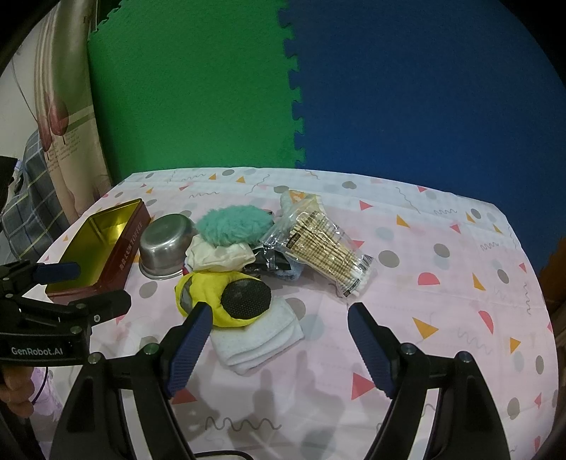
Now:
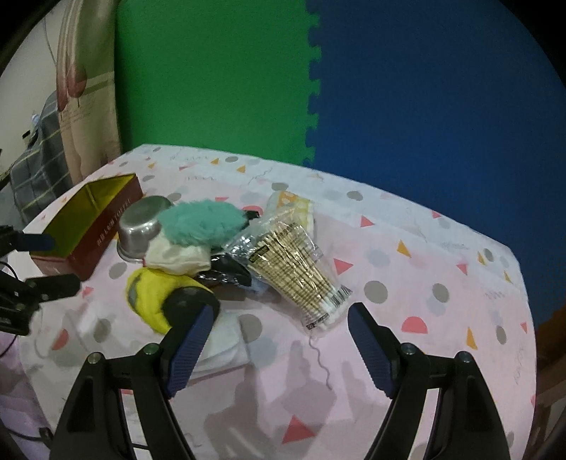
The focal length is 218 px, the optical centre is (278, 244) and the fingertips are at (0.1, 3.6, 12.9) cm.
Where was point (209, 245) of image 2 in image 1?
[248, 242]
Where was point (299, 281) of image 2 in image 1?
[330, 257]
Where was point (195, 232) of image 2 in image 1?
[237, 231]
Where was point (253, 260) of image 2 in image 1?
[289, 246]
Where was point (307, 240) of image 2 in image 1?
[329, 223]
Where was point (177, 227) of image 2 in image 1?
[220, 229]
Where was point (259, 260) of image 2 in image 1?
[295, 246]
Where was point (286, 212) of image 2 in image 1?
[305, 204]
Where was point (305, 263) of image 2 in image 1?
[331, 242]
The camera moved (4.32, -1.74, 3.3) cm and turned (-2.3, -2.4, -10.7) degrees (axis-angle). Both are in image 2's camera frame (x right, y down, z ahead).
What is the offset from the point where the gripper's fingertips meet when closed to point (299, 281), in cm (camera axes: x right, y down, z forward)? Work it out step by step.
In image 1: (330, 257)
Lens distortion: small
With the camera's turn undone = (330, 257) rotated by (2.3, 2.4, 10.7) degrees = (337, 259)
Disparity in x = 337 - 299 = 38 px
Pixels from centre = 337 - 278 = 59 px
Depth = (focal length × move right - pixels from centre × move ahead) / disparity = (218 × 4.32 - 59 × 3.3) / 38 = (941.76 - 194.7) / 38 = 747.06 / 38 = 19.7 cm
Right of the camera = (x - centre x) × depth / focal length = (299 - 278) × 19.7 / 218 = 1.9 cm
Down from the camera = (y - centre y) × depth / focal length = (281 - 244) × 19.7 / 218 = 3.3 cm
From the fingertips = (right, down, depth) - fingertips = (1.9, 3.3, 19.7) - (0.1, 3.6, 12.9) = (1.8, -0.3, 6.8) cm
If I closed now, would that point be between the fingertips? no
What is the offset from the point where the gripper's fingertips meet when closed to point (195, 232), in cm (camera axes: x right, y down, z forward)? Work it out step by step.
In image 1: (237, 231)
Lens distortion: small
With the camera's turn undone = (237, 231) rotated by (2.3, 2.4, 10.7) degrees = (250, 216)
Disparity in x = 250 - 195 = 55 px
Pixels from centre = 250 - 278 = -28 px
Depth = (focal length × move right - pixels from centre × move ahead) / disparity = (218 × 4.32 - (-28) × 3.3) / 55 = (941.76 - (-92.4)) / 55 = 1034.16 / 55 = 18.8 cm
Right of the camera ≈ -7.5 cm
Down from the camera ≈ -1.0 cm
From the fingertips = (right, down, depth) - fingertips = (-7.5, -1.0, 18.8) - (0.1, 3.6, 12.9) = (-7.6, -4.6, 5.9) cm
If I closed now, would that point be between the fingertips? no
